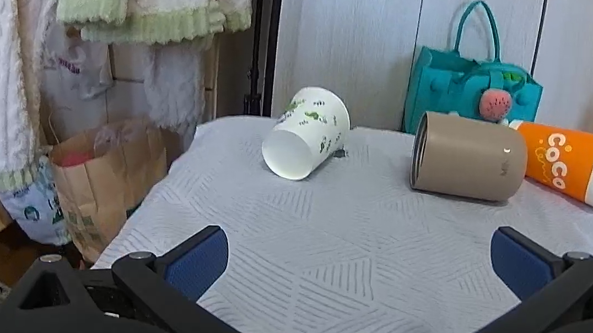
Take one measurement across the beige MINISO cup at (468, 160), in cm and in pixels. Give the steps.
Actual size ~ 7.3 cm
Edge pixels: (463, 197), (475, 120)
Size in the image = sqrt((475 - 463)**2 + (197 - 120)**2) = 78 px
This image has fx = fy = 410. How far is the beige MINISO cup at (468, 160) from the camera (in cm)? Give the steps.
Depth = focal length * actual size / size in the image = 410 * 7.3 / 78 = 38.4 cm
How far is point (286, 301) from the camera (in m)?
0.23
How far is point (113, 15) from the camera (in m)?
0.50
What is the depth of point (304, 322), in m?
0.21
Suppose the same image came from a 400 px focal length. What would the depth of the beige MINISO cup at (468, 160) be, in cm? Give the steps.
Depth = focal length * actual size / size in the image = 400 * 7.3 / 78 = 37.4 cm
